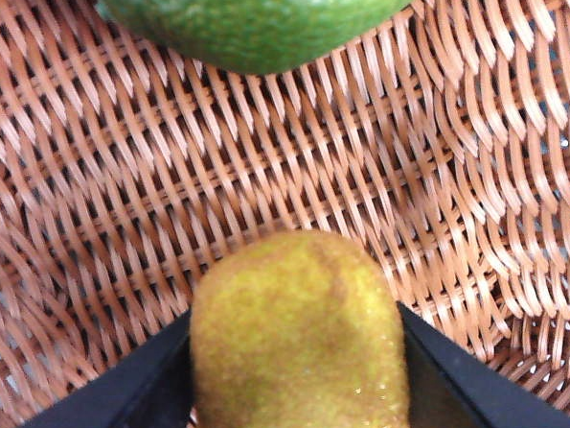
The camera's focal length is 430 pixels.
(1) Taking 0.19 m as the threshold, is the green fruit located at <259, 18> beyond it from the camera? Reply YES or NO.
Solution: NO.
(2) Can you tell if the basket located at <273, 172> is closer to the camera than the fuzzy brown-yellow kiwi located at <300, 342>? Reply YES or NO.
Solution: NO.
(3) I want to know how far the green fruit located at <259, 18> is from the surface at <459, 21>. Answer in metres.
Solution: Approximately 0.058 m.
(4) closest to cam between the surface at <459, 21> and the surface at <478, 355>?
Solution: The surface at <459, 21>.
(5) Is the gap between the camera and the surface at <456, 285> smaller than 0.4 m? Reply YES or NO.
Solution: YES.
(6) Give me the range from the camera to the surface at <410, 412>. Answer in metres.
Solution: Approximately 0.102 m.
